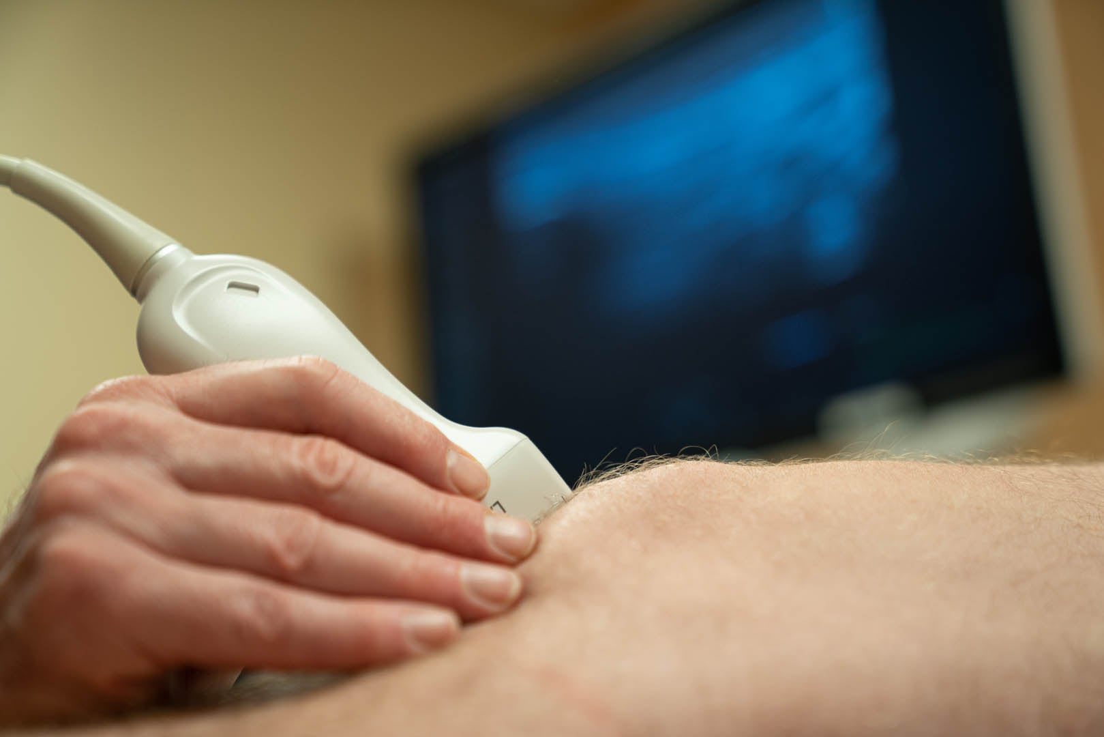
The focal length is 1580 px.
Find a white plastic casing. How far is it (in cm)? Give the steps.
Position in the image: (304, 325)
Endpoints: (144, 272), (569, 490)
Size in the image = √((569 - 144)² + (490 - 272)²) = 478 px
Actual size ≈ 9.8 cm
Distance from the camera = focal length × actual size / size in the image = 1580 × 9.8 / 478 = 32.4 cm
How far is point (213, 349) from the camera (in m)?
0.319
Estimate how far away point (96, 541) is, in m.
0.266
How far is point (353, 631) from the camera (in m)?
0.265
